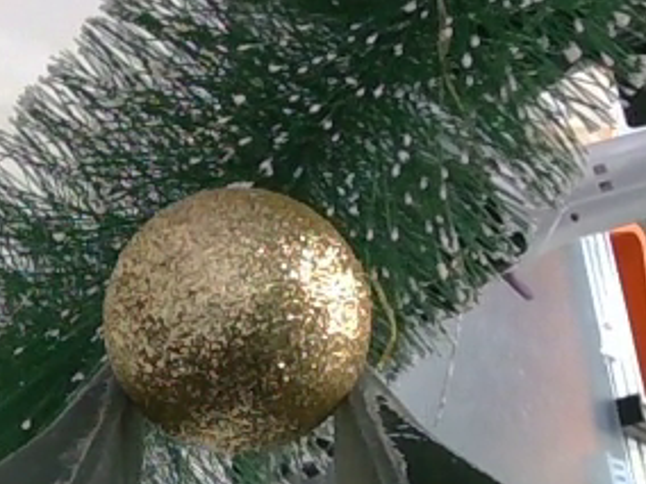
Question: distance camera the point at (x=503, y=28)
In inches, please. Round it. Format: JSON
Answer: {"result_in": 6}

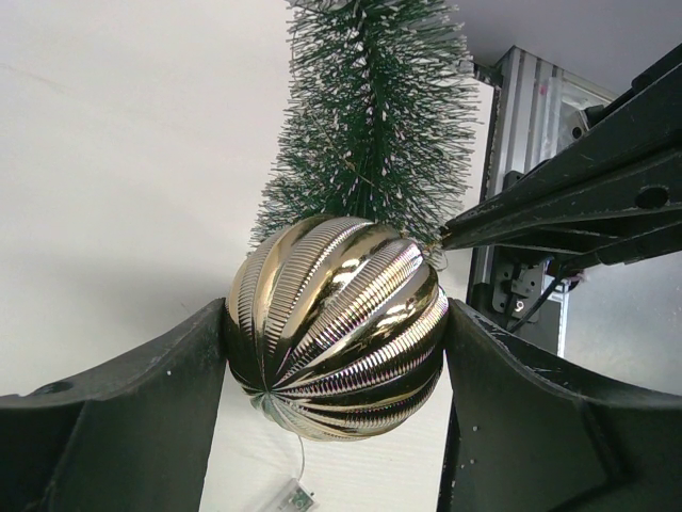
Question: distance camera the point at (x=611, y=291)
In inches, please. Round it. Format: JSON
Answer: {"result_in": 23}

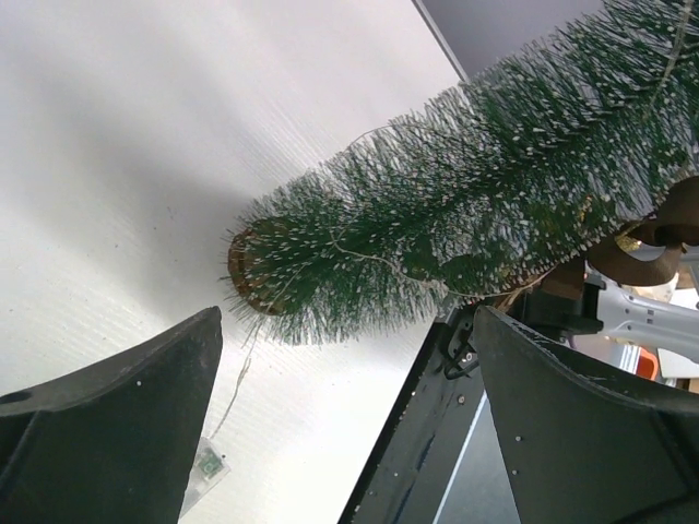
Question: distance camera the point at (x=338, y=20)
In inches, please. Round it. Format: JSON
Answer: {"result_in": 18}

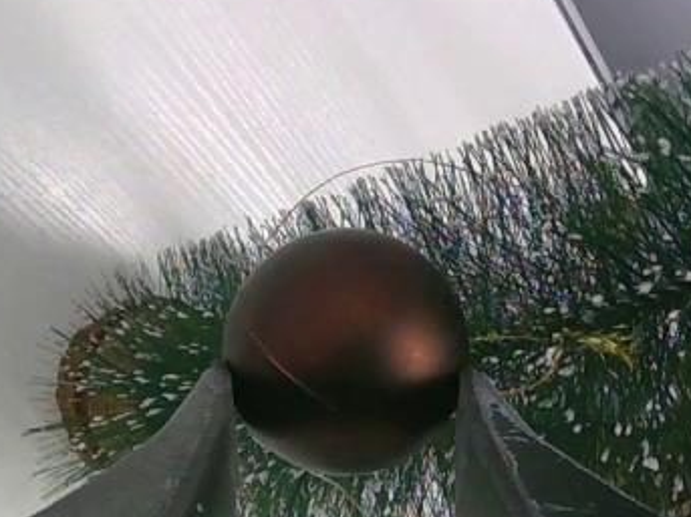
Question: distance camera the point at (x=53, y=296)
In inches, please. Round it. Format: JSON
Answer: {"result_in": 13}

